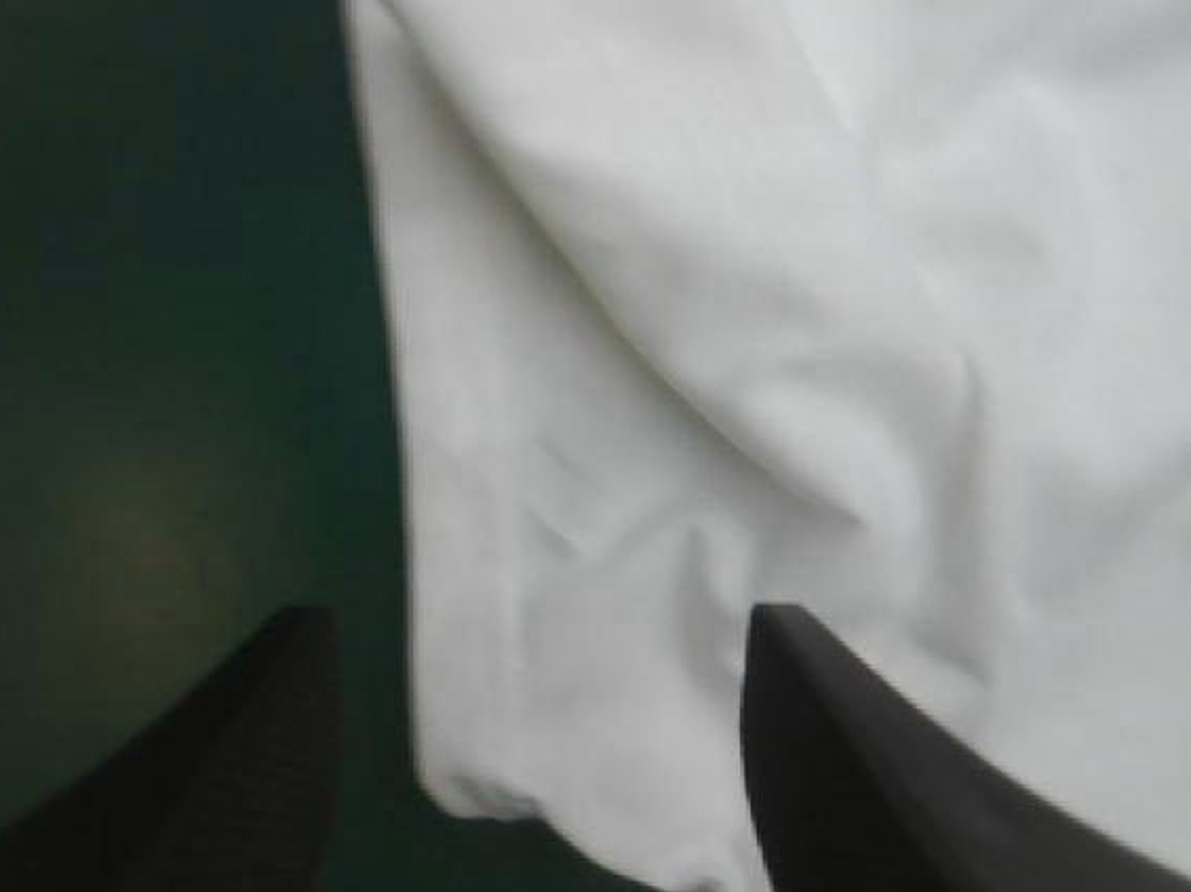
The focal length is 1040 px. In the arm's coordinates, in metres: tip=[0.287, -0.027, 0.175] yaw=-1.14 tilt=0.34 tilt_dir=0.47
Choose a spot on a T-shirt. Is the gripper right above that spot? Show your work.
T-shirt: at (802, 264)
Spot straight below the gripper: (550, 552)
Error right in the picture ≈ 0.048 m
Error up in the picture ≈ 0.054 m
Picture right, in the arm's axes = (cos(yaw), sin(yaw)) = (cos(-1.14), sin(-1.14)) = (0.418, -0.909)
Picture up, in the arm's axes = (-sin(yaw), cos(yaw)) = (0.909, 0.418)
Move = error right * picture right + error up * picture up = 0.048 * (0.418, -0.909) + 0.054 * (0.909, 0.418) = (0.069, -0.021) m
Goal = tip + move = (0.287, -0.027) + (0.069, -0.021) = (0.356, -0.048) m
Distance to move = sqrt(0.069^2 + (-0.021)^2) = 0.072 m
Lined up (within 0.02 m)? 0.072 >= 0.02, so no
